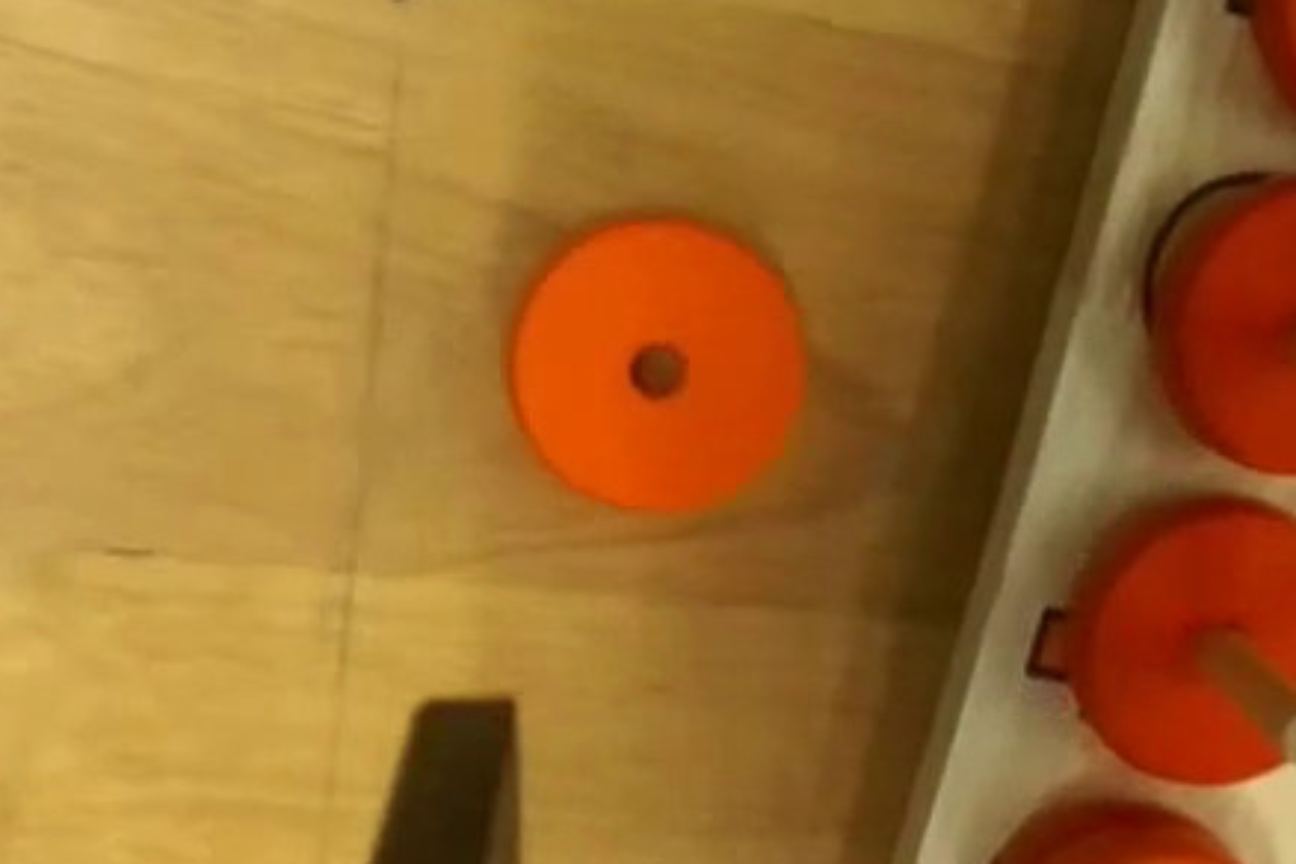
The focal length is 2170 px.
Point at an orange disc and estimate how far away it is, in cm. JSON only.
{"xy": [655, 359], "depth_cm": 27.4}
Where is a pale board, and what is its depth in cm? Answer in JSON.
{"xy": [1105, 457], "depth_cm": 27.7}
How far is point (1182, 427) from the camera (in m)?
0.28
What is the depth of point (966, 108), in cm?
27.6
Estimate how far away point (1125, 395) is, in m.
0.28
